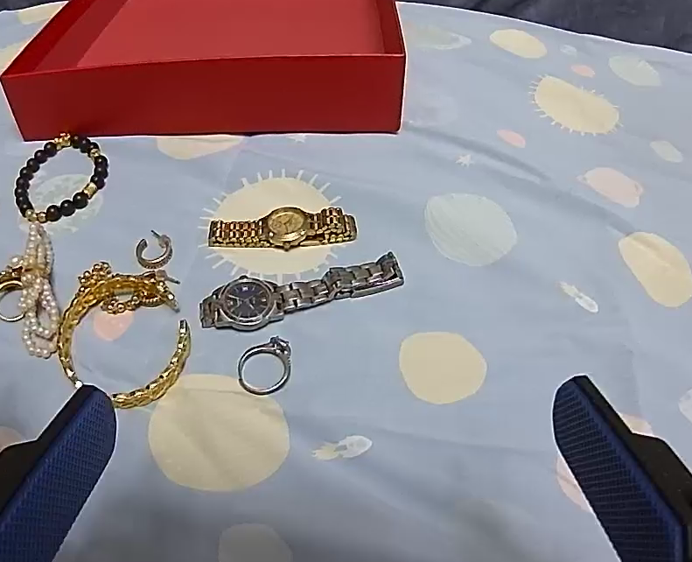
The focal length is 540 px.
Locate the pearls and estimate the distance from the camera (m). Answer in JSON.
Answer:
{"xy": [39, 296], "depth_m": 0.215}

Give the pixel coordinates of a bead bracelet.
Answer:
[59, 175]

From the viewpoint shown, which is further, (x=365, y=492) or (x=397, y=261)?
(x=397, y=261)

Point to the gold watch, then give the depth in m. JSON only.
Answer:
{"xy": [283, 228], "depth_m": 0.248}

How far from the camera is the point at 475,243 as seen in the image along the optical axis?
0.25 meters

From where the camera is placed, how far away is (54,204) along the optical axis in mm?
257

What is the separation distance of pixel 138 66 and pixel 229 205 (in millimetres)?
92

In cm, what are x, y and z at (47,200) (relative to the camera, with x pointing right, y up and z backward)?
(-16.2, 4.0, -25.9)

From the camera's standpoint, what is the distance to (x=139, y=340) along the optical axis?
0.21m

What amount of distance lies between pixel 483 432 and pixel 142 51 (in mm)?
351

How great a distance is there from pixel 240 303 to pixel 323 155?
0.347ft

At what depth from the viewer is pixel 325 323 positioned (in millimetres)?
221

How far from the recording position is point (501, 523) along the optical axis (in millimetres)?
168

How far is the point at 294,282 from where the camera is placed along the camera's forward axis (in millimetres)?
233

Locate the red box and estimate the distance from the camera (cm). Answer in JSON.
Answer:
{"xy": [206, 94], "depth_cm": 27.2}

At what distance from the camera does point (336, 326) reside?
0.719 ft

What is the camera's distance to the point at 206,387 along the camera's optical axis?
19.7cm

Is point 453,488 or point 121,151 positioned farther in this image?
point 121,151

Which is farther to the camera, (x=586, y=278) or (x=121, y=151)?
(x=121, y=151)

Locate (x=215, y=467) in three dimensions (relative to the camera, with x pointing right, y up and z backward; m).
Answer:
(-0.045, -0.066, -0.178)

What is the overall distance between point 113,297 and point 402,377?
0.421 ft
